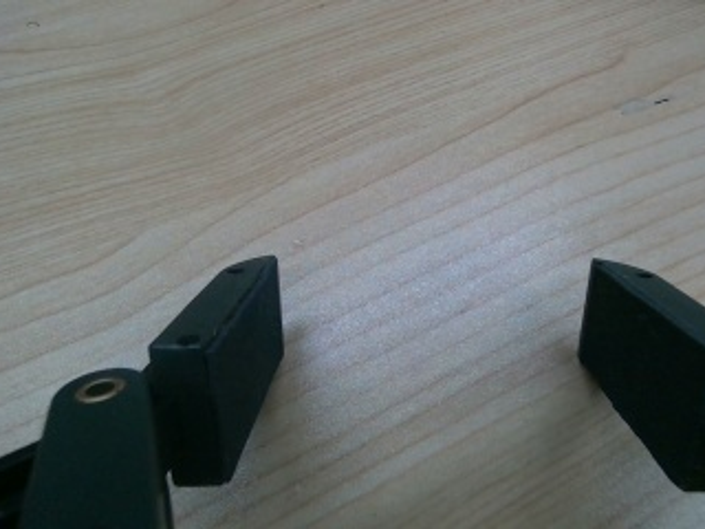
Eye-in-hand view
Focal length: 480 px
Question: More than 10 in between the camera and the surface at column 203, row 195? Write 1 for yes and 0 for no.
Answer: 0

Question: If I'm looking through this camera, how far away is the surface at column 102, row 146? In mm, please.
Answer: 142

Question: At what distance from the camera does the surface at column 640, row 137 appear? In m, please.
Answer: 0.13

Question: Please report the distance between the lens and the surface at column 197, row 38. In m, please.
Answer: 0.16

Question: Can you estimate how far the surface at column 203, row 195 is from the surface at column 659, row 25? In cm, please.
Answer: 16

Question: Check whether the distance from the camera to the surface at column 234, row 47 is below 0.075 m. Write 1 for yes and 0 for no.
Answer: 0

